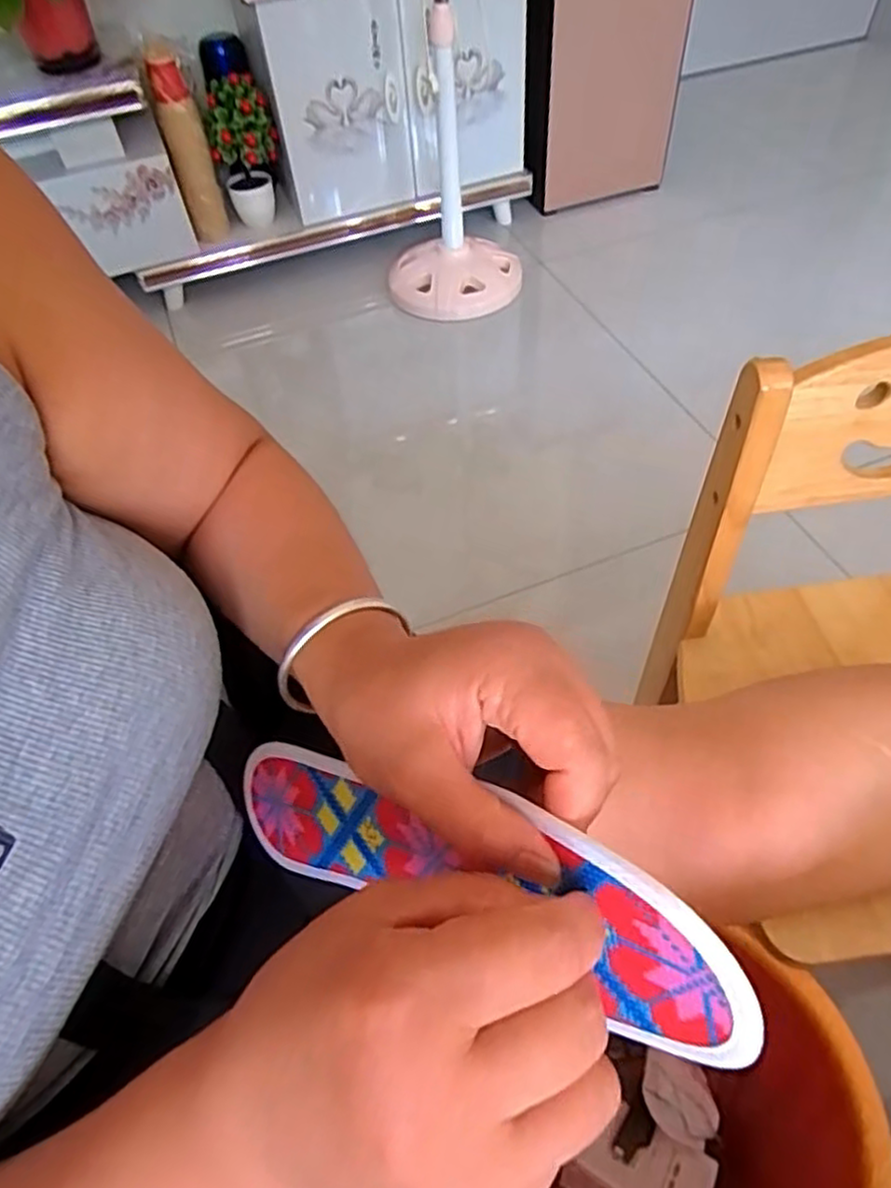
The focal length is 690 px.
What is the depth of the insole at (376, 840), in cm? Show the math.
Edges: (244, 764), (764, 1026)
Physical span ~ 22.9 cm
Span in the image = sqrt((764 - 244)**2 + (1026 - 764)**2) = 582 px
Distance = focal length * physical span / span in the image = 690 * 22.9 / 582 = 27.1 cm
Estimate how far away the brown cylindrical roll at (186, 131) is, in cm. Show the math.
Edges: (156, 43), (216, 244)
Physical span ~ 40.2 cm
Span in the image = sqrt((216 - 156)**2 + (244 - 43)**2) = 210 px
Distance = focal length * physical span / span in the image = 690 * 40.2 / 210 = 132.1 cm
